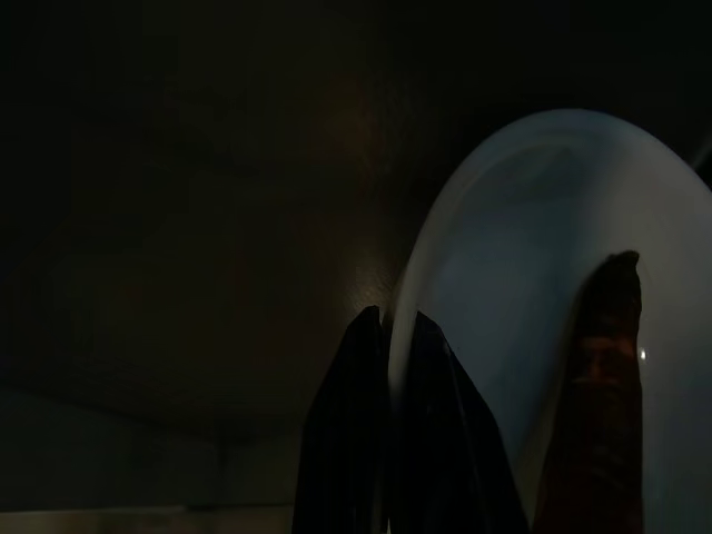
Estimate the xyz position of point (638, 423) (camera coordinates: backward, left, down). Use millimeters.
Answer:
(-125, -79, 44)

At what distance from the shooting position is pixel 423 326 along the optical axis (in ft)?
0.274

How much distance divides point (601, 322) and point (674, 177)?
1.87 inches

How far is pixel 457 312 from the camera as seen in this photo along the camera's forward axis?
0.121 metres

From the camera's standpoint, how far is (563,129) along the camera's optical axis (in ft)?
0.384

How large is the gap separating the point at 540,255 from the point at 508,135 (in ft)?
0.129

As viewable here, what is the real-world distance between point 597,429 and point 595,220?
5.9 centimetres

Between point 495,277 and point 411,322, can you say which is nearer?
point 411,322

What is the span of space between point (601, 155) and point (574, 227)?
0.021 metres

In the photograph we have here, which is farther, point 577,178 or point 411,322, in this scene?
point 577,178

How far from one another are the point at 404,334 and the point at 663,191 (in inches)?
4.02

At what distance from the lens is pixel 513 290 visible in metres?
0.127

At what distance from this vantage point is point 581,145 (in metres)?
0.117

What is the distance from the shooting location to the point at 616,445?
0.375 feet

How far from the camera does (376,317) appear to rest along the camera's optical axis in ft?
0.279

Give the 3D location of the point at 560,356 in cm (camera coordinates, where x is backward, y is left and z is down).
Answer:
(-13.7, -6.3, 2.7)

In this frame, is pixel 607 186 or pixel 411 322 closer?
pixel 411 322

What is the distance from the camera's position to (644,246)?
0.457 feet

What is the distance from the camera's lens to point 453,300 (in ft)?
0.395

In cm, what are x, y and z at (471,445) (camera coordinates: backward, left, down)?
(-6.8, -1.8, 2.7)

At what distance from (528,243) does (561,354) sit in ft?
0.125
